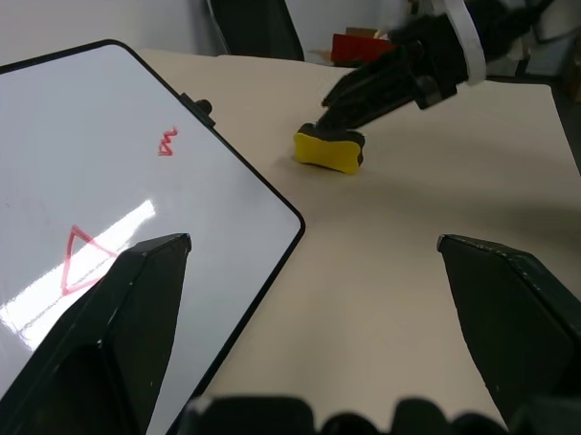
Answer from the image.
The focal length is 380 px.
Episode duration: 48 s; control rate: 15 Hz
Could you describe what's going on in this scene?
A whiteboard with a few marks drawn on it lies on a pale tabletop, seen from between the dark jaws of a gripper. Across the table, another dark robotic gripper reaches down to a small eraser. A dark chair back and some blurry items are visible in the background.
From the camera, how far is the spot at pixel (389,85) (cm)?
26.1
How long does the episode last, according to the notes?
48 seconds
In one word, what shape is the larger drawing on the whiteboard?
Triangle
Report the point-to-point distance between the spot at pixel (483,30) and the small yellow block eraser at (330,149). In cm, please.
15.8
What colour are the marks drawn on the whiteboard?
The marks on the whiteboard are red.
